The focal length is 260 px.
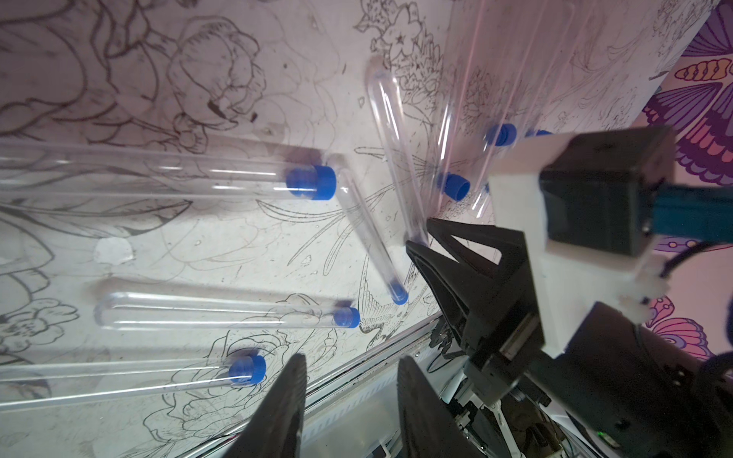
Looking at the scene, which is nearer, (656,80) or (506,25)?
(506,25)

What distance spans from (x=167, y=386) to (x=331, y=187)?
0.14m

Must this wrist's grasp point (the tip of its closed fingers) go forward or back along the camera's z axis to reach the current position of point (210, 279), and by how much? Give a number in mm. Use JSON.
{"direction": "forward", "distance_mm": 30}

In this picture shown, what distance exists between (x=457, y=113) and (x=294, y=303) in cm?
15.9

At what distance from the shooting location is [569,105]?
10.42 inches

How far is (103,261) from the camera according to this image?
9.5 centimetres

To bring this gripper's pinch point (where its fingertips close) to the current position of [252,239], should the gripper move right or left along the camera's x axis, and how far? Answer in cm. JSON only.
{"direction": "left", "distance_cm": 5.1}

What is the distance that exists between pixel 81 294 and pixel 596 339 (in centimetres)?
22.8

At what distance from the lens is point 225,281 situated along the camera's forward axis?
0.13 meters

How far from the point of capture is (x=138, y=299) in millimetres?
110

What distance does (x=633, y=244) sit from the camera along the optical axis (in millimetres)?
81

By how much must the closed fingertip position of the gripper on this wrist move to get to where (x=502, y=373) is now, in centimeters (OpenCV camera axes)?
(7.2, 1.8, 3.0)

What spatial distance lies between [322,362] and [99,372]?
166mm

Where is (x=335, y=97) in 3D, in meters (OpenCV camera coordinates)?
(-0.009, -0.053, 0.114)

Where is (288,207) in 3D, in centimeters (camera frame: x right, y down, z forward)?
(-3.3, -0.8, 13.0)

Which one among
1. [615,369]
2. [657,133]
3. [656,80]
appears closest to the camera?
[657,133]

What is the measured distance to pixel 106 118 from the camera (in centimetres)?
7.7

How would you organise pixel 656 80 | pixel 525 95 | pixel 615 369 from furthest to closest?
1. pixel 656 80
2. pixel 525 95
3. pixel 615 369

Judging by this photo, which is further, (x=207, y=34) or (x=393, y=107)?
(x=393, y=107)

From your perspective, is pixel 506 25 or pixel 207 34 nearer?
pixel 207 34

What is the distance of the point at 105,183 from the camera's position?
0.275ft

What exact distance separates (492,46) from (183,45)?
16.2 cm

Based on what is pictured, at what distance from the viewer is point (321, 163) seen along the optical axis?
0.13 metres

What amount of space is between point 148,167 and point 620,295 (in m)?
0.18

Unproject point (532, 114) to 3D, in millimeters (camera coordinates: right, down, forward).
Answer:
(157, -91, 226)

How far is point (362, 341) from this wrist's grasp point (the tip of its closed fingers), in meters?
0.19

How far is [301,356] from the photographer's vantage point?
0.284 feet
